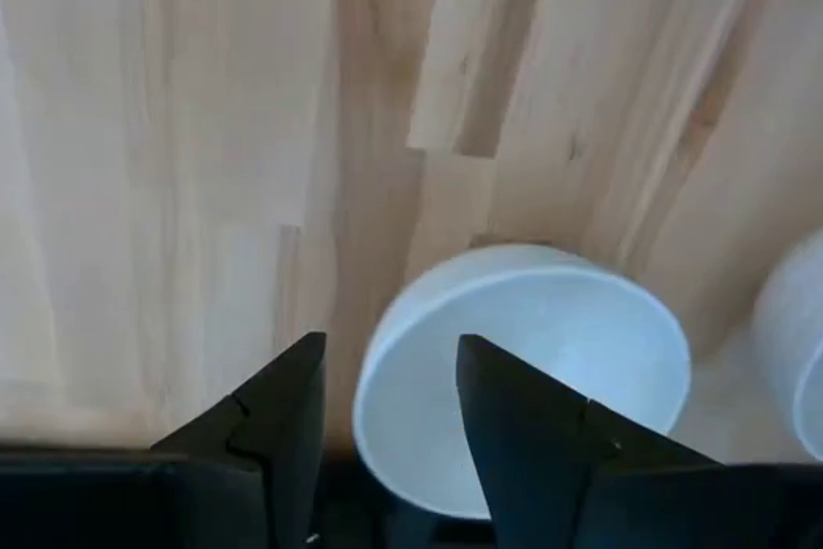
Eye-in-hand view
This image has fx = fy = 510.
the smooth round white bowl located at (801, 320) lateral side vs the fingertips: right
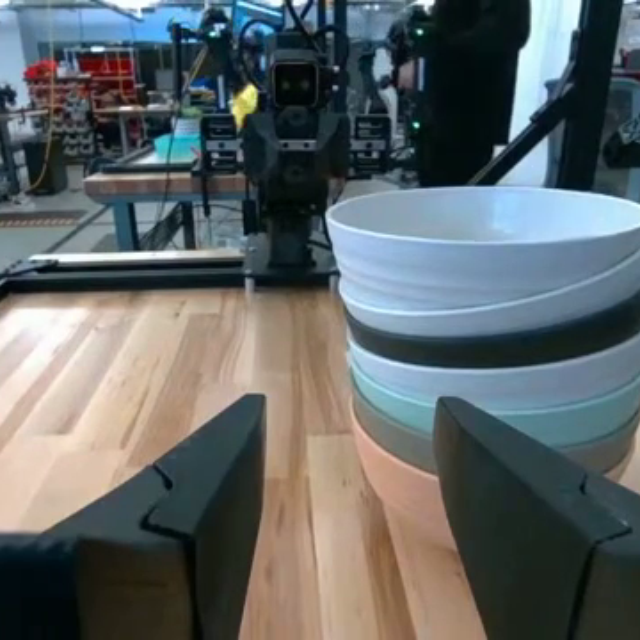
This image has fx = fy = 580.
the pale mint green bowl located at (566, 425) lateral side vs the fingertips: right
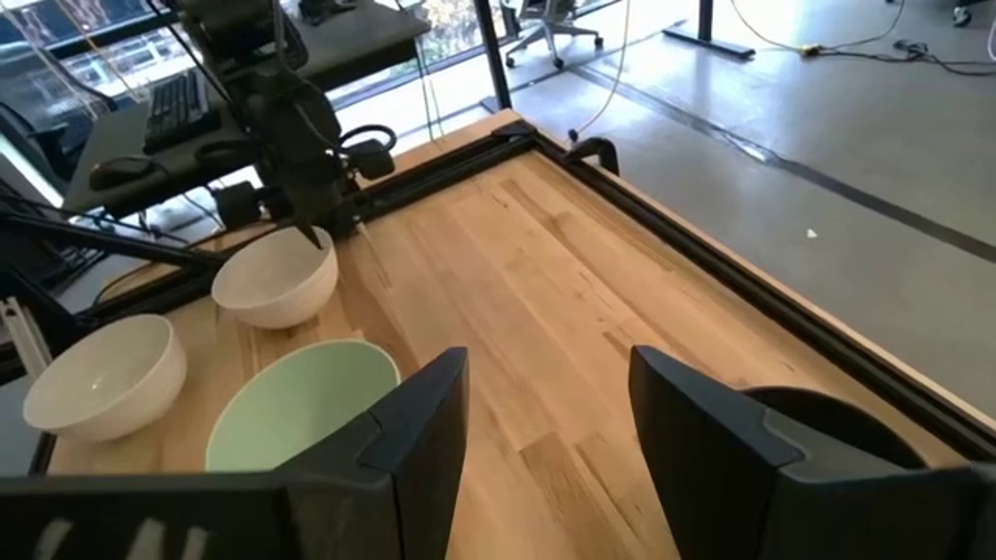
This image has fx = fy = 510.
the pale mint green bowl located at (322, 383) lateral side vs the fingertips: left
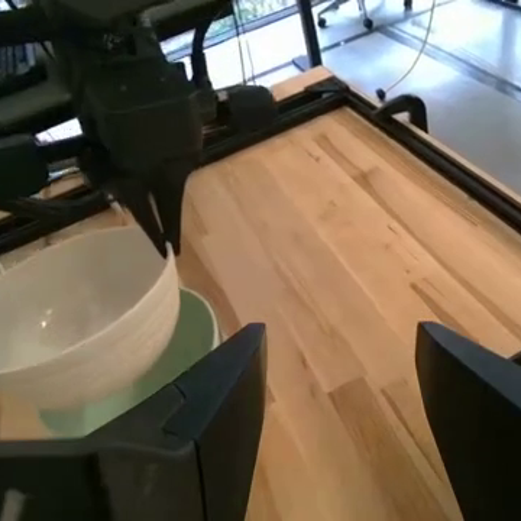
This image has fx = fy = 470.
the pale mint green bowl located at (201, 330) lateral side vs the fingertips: left
